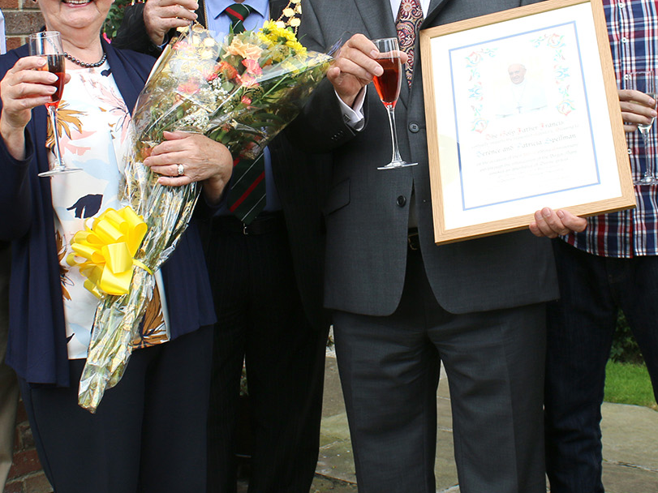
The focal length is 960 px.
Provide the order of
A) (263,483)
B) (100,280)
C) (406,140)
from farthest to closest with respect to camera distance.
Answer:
(263,483) > (406,140) > (100,280)

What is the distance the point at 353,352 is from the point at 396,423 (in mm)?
253

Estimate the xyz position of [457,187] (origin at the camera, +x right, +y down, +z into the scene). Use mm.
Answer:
(356, -164, 2662)

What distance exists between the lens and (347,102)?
273 cm

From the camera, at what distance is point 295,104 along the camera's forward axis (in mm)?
2660

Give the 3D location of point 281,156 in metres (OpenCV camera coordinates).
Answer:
(-0.15, -0.29, 3.06)

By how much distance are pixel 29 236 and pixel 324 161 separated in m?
0.97

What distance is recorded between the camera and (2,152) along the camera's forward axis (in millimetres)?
2257

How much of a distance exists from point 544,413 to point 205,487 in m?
1.14

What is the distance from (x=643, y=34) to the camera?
2947mm

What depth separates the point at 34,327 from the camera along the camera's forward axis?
2374mm

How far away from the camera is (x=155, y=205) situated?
244cm

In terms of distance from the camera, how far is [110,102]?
8.16 feet

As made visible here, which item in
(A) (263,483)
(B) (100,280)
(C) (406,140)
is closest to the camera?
(B) (100,280)

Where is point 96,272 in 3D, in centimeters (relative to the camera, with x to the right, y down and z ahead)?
(-56, 6, 233)

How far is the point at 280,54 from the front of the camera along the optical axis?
2.50 metres

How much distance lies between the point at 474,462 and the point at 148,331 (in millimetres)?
1083

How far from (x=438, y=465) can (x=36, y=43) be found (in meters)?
3.13

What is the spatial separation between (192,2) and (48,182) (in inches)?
28.5

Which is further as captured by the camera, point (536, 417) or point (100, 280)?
point (536, 417)

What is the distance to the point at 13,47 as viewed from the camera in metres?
4.03

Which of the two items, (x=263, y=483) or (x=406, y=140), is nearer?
(x=406, y=140)
